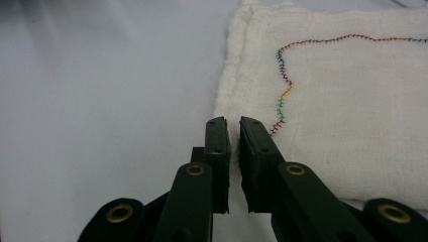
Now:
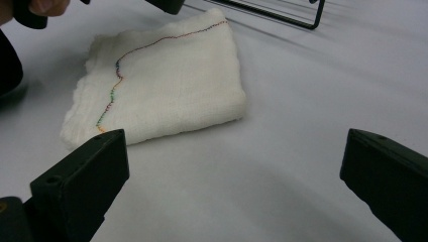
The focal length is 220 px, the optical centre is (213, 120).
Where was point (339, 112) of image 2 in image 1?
out of view
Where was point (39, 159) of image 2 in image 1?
[163, 162]
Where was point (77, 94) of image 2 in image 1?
[225, 85]
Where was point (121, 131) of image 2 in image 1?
on the gripper
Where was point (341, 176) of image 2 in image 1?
on the gripper
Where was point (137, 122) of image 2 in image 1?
[328, 173]
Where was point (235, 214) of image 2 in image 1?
out of view
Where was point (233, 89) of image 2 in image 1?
out of view
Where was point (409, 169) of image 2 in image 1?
on the gripper
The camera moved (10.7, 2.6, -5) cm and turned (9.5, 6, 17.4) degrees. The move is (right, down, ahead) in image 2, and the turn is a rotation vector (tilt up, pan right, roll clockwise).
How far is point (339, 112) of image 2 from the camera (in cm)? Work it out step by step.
Same point in image 1: out of view, so can't triangulate
Estimated depth ≈ 15.5 cm
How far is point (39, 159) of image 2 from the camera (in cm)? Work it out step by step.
Same point in image 1: (163, 162)
Lens distortion: small
With the camera's turn undone = (163, 162) rotated by (-9.5, -6, -17.4) degrees = (157, 221)
Parallax in x = 157 − 39 = 118 px
Pixels from centre = 157 − 213 = -56 px
Depth = (focal length × move right − pixels from centre × move ahead) ÷ parallax = (220 × 10.7 − (-56) × (-5)) ÷ 118 = (2354 − 280) ÷ 118 = 2074 ÷ 118 = 17.6 cm
